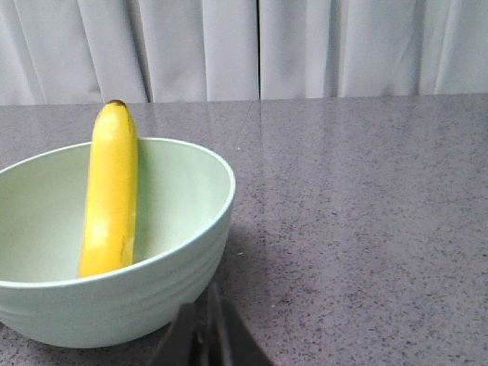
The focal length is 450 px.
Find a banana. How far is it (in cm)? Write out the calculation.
Location: (111, 196)
Edges: (87, 187), (136, 192)
Span in the image = sqrt((136 - 87)^2 + (192 - 187)^2) = 49 px
Real span: about 3.8 cm
Distance = focal length * real span / span in the image = 450 * 3.8 / 49 = 34.9 cm
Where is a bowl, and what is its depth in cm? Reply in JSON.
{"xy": [10, 235], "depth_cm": 36.6}
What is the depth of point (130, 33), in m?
0.768
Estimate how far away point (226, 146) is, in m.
0.619
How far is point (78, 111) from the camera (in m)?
0.813
